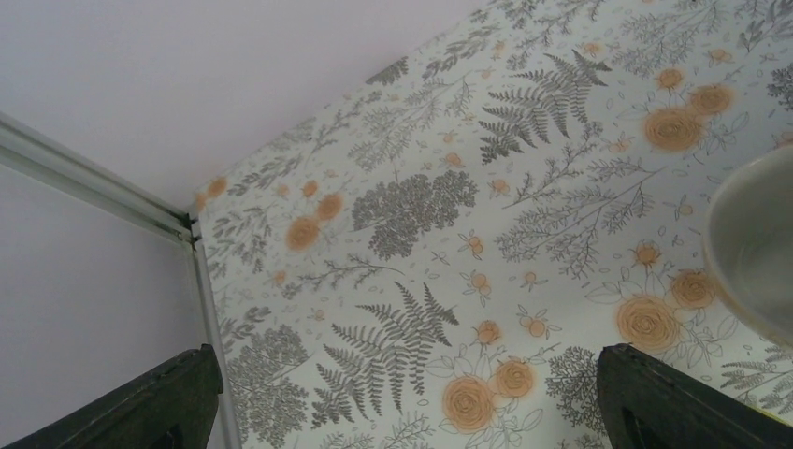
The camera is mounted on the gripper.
When adding a border on one side to centre the tan bowl located at (747, 238), which side is left without a border, left or right?
left

Between the tan bowl located at (747, 238) and the image centre, which has the larger pixel x-coordinate, the centre or the object?
the object

